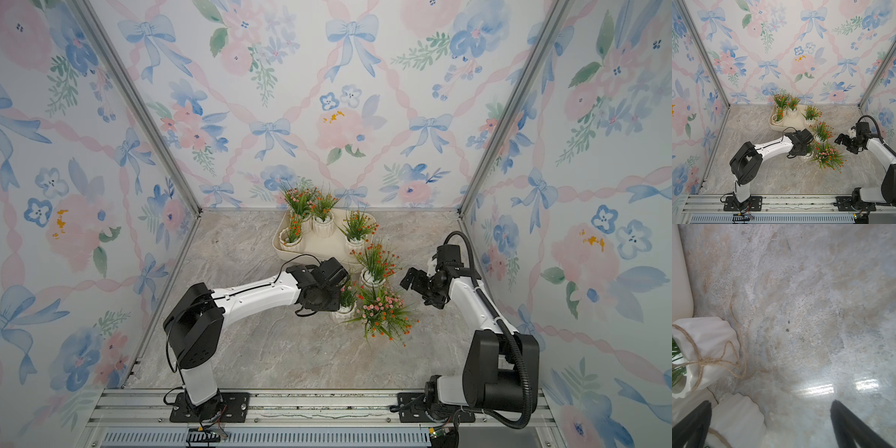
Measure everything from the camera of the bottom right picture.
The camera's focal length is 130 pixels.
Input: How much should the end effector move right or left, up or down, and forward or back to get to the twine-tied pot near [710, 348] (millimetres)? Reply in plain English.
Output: Head 81 millimetres left, 3 millimetres up and 73 millimetres forward.
